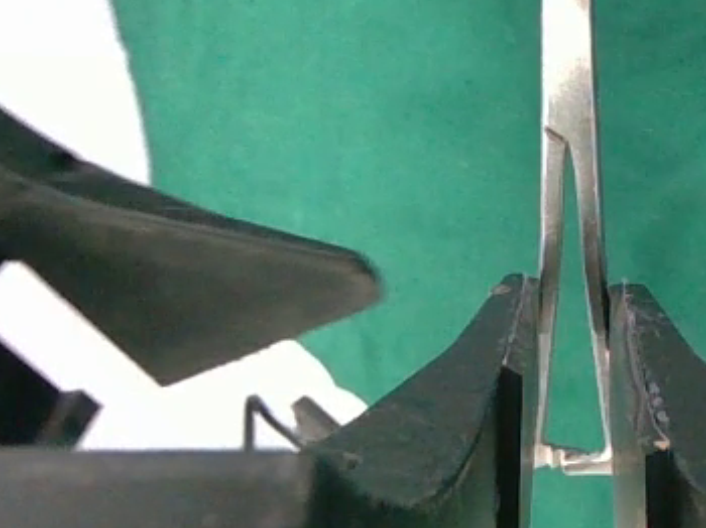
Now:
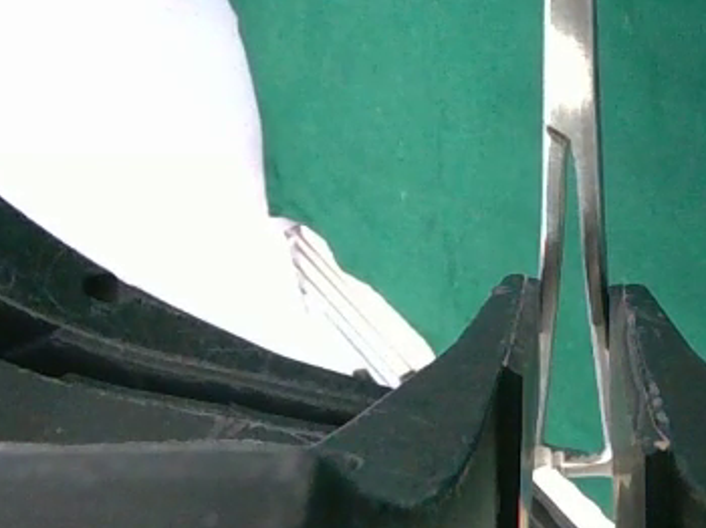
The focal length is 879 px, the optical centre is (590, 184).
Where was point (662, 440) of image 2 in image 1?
on the gripper
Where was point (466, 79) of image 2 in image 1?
[363, 95]
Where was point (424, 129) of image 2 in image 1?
[320, 147]
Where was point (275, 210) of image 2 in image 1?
hidden
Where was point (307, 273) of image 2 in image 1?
hidden
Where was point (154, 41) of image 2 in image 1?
[40, 75]
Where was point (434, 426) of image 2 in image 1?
on the gripper
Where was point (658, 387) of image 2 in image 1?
on the gripper
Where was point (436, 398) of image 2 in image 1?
on the gripper
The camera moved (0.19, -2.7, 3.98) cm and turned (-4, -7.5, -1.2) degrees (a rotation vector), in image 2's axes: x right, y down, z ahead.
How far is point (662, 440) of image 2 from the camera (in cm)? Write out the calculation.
Match in image 1: it moves with the camera, so can't triangulate
Depth ~ 7.8 cm
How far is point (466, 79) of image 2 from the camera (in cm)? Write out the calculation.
Match in image 1: (363, 95)
Lens distortion: small
With the camera's turn undone = (363, 95) rotated by (4, 7.5, 1.2) degrees = (483, 32)
Shift in y = 32 - 79 = -47 px
Pixels from centre = 32 - 184 = -152 px
Depth = (focal length * move down - pixels from centre * move ahead) / shift = (879 * (-2.7) - (-152) * 3.98) / (-47) = (-2373.3 - (-604.96)) / (-47) = -1768.34 / (-47) = 37.6 cm
